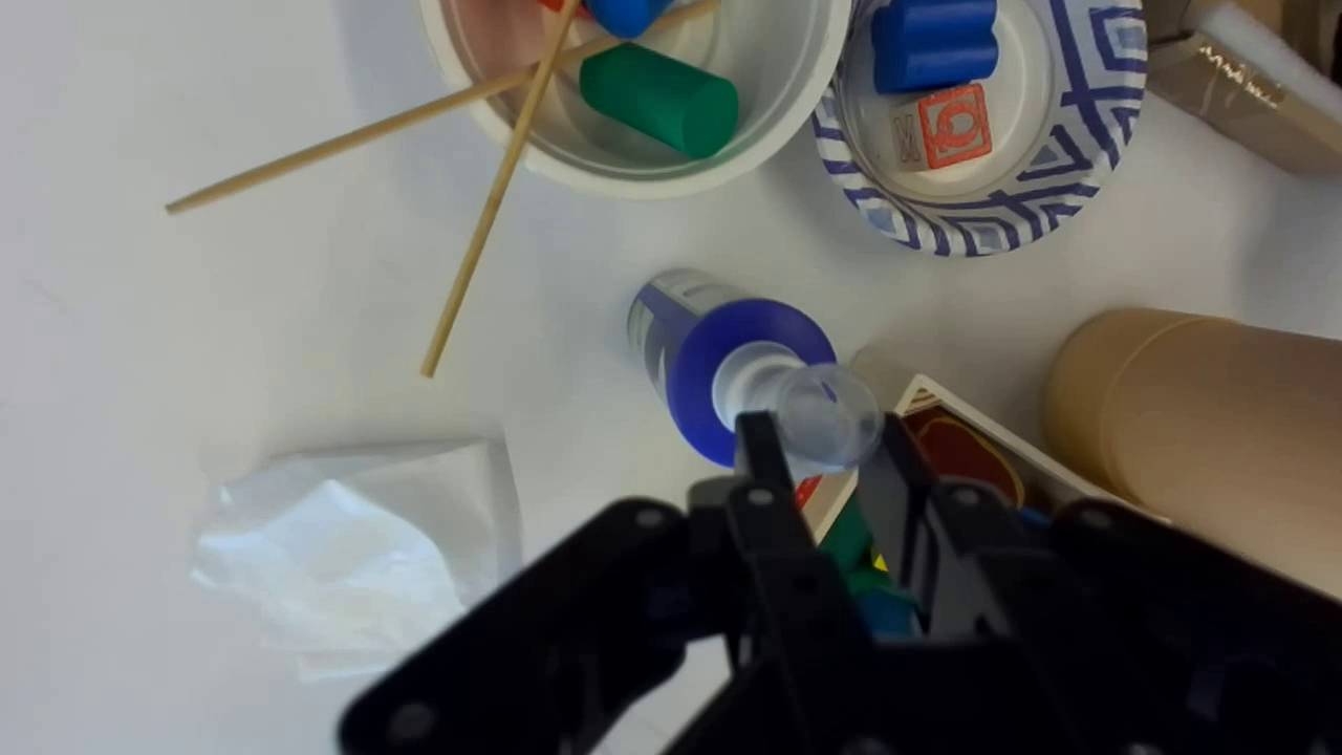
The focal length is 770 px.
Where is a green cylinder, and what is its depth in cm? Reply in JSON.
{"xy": [677, 103], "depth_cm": 28.0}
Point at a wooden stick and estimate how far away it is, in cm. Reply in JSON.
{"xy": [491, 87], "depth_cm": 27.0}
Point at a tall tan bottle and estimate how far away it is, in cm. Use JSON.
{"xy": [1190, 400], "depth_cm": 31.6}
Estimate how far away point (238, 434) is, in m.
0.34
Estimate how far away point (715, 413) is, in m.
0.22
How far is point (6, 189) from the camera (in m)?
0.31
